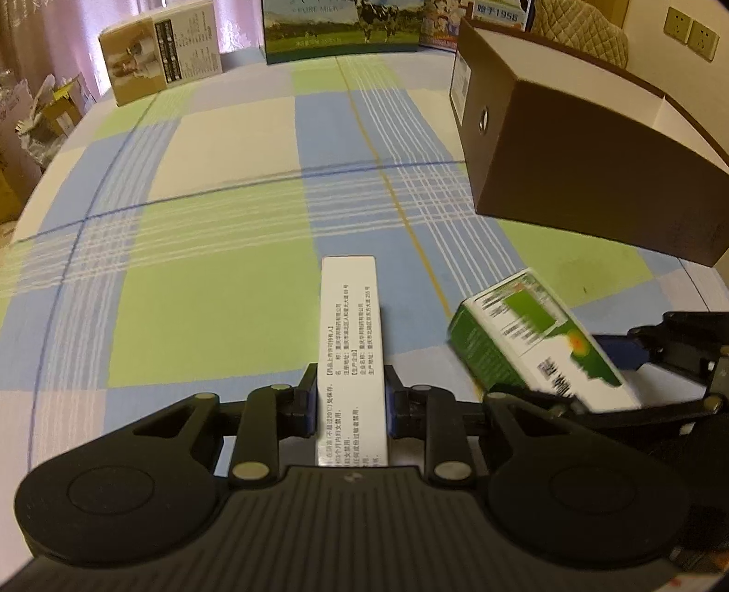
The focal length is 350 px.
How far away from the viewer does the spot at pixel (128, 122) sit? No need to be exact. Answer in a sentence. The camera is separated from the spot at pixel (128, 122) by 35 centimeters.
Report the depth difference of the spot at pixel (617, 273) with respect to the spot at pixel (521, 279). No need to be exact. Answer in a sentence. The spot at pixel (617, 273) sits deeper in the scene than the spot at pixel (521, 279), by 6 centimeters.
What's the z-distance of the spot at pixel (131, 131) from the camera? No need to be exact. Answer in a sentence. From the lens, the spot at pixel (131, 131) is about 34 centimeters away.
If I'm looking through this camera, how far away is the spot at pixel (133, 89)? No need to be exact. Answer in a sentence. The z-distance from the camera to the spot at pixel (133, 89) is 37 centimeters.
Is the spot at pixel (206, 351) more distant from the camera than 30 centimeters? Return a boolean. false
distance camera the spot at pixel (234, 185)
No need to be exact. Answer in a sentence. The distance from the camera to the spot at pixel (234, 185) comes out to 27 centimeters.
